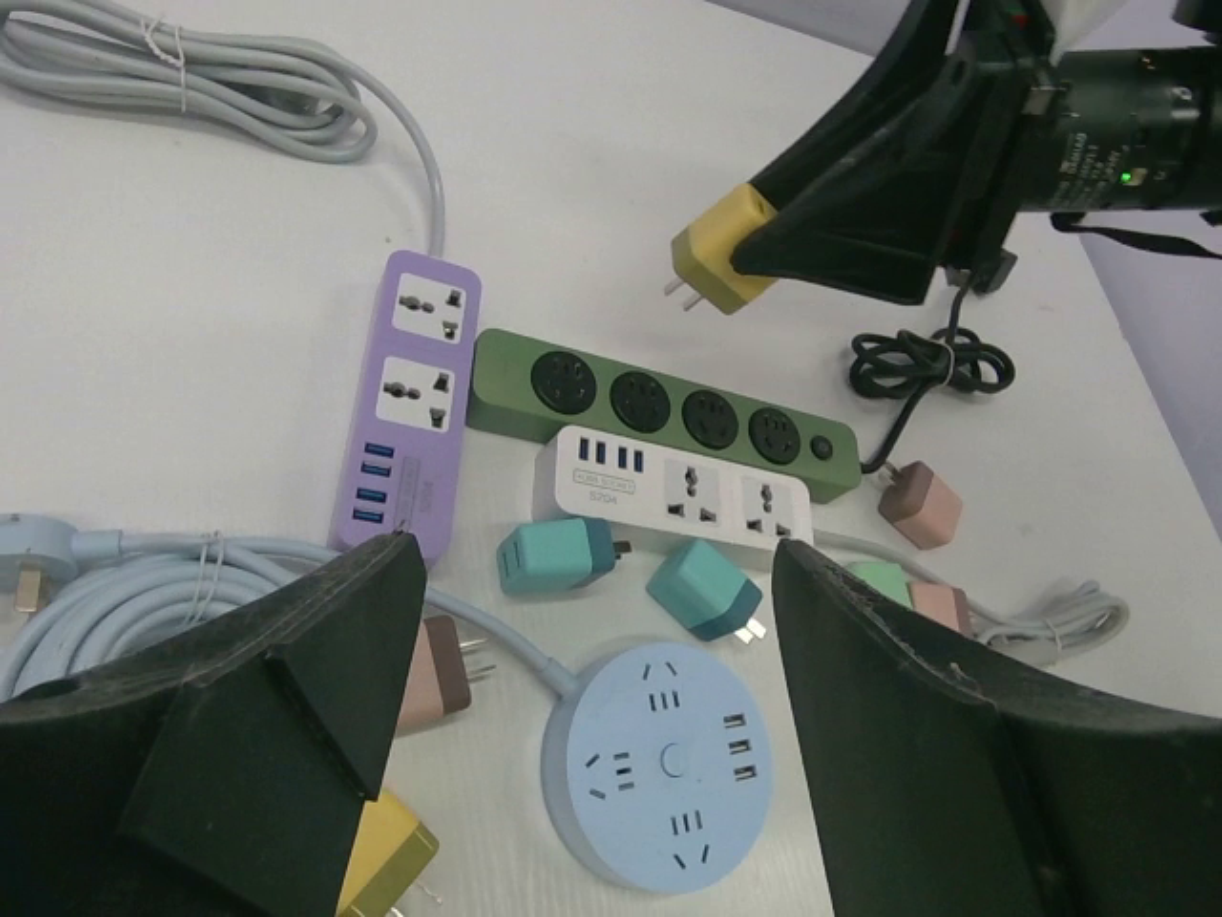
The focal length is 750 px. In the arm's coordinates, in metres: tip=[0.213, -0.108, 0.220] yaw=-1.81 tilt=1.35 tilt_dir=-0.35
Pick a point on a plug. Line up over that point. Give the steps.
Plug: at (707, 593)
Spot straight below the gripper: (394, 687)
Gap right in the picture ≈ 0.139 m
Gap up in the picture ≈ 0.051 m
Picture right, in the arm's axes = (cos(yaw), sin(yaw)) = (cos(-1.81), sin(-1.81)) = (-0.237, -0.972)
Picture up, in the arm's axes = (-sin(yaw), cos(yaw)) = (0.972, -0.237)
Move = gap right · picture right + gap up · picture up = 0.139 · (-0.237, -0.972) + 0.051 · (0.972, -0.237) = (0.017, -0.147) m
Target = tip + move = (0.213, -0.108) + (0.017, -0.147) = (0.230, -0.255) m
Distance to move = √(0.017² + (-0.147)²) = 0.148 m
Lined up before moving (within 0.02 m)? 0.148 ≥ 0.02, so no
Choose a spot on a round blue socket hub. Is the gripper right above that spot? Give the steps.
Round blue socket hub: at (655, 749)
Spot straight below the gripper: (394, 687)
Gap right in the picture ≈ 0.114 m
Gap up in the picture ≈ -0.022 m
Picture right, in the arm's axes = (cos(yaw), sin(yaw)) = (cos(-1.81), sin(-1.81)) = (-0.237, -0.972)
Picture up, in the arm's axes = (-sin(yaw), cos(yaw)) = (0.972, -0.237)
Move = gap right · picture right + gap up · picture up = 0.114 · (-0.237, -0.972) + (-0.022) · (0.972, -0.237) = (-0.048, -0.106) m
Target = tip + move = (0.213, -0.108) + (-0.048, -0.106) = (0.165, -0.214) m
Distance to move = √((-0.048)² + (-0.106)²) = 0.116 m
Lined up (within 0.02 m)? 0.116 ≥ 0.02, so no
